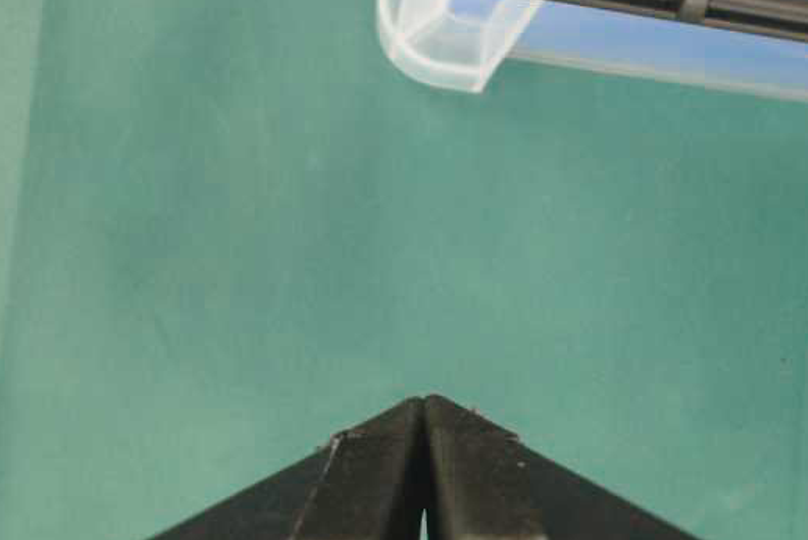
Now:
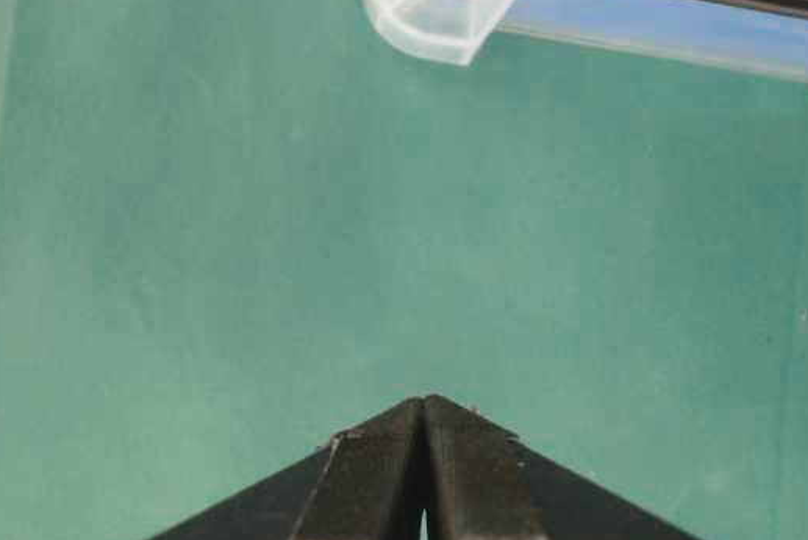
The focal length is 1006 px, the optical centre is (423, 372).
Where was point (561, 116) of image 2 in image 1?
[573, 141]
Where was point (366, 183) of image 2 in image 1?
[381, 209]
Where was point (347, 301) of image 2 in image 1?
[363, 324]
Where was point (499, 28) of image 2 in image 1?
[511, 56]
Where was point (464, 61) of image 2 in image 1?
[477, 88]
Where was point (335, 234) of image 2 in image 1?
[350, 259]
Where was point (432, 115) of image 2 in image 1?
[445, 141]
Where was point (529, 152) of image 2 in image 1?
[541, 177]
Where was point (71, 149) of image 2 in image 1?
[93, 179]
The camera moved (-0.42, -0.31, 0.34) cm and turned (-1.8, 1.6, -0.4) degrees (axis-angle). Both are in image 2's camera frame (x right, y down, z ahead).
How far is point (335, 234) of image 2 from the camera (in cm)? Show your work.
Same point in image 1: (350, 259)
Lens distortion: small
With the camera's turn undone = (350, 259) rotated by (1.8, -1.6, 0.4) degrees = (322, 226)
Shift in x = 322 - 335 = -13 px
Pixels from centre = 322 - 423 = -101 px
Depth = (focal length * move right - pixels from centre * move ahead) / shift = (1006 * (-0.42) - (-101) * 0.34) / (-13) = (-422.52 - (-34.34)) / (-13) = -388.18 / (-13) = 29.9 cm
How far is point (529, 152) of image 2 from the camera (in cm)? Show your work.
Same point in image 1: (541, 177)
Lens distortion: small
With the camera's turn undone = (541, 177) rotated by (1.8, -1.6, 0.4) degrees = (515, 145)
Shift in x = 515 - 529 = -14 px
Pixels from centre = 515 - 423 = 92 px
Depth = (focal length * move right - pixels from centre * move ahead) / shift = (1006 * (-0.42) - 92 * 0.34) / (-14) = (-422.52 - 31.28) / (-14) = -453.8 / (-14) = 32.4 cm
